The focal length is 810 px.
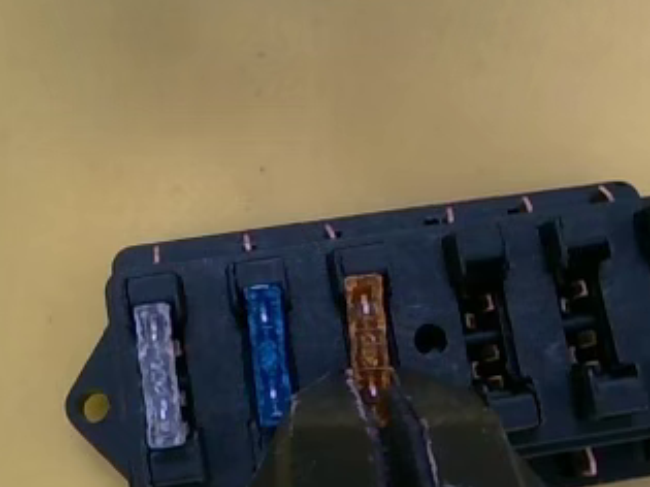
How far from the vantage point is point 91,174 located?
145 mm

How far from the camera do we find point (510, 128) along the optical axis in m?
0.16

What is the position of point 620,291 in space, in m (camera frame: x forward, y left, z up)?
(0.125, -0.045, -0.008)

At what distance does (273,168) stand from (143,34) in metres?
0.04

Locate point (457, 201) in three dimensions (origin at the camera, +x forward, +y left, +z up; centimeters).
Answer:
(15.1, -2.4, 0.8)

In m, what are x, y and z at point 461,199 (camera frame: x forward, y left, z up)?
(0.151, -0.025, 0.008)

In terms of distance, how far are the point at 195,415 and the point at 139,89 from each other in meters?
0.07

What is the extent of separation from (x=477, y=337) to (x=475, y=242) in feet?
0.05

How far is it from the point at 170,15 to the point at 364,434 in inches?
4.10

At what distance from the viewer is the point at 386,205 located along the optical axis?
14.9cm

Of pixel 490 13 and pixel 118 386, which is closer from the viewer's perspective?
pixel 118 386

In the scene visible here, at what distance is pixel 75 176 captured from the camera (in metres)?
0.14

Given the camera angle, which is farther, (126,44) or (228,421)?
(126,44)

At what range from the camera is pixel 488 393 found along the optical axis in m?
0.12

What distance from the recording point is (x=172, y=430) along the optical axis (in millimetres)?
108

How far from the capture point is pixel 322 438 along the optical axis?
0.07 metres

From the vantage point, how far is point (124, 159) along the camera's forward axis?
0.15 m

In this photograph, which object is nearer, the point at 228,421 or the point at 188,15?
the point at 228,421

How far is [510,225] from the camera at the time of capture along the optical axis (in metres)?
0.13

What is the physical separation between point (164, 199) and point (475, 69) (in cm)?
6.5

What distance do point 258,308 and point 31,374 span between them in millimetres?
45
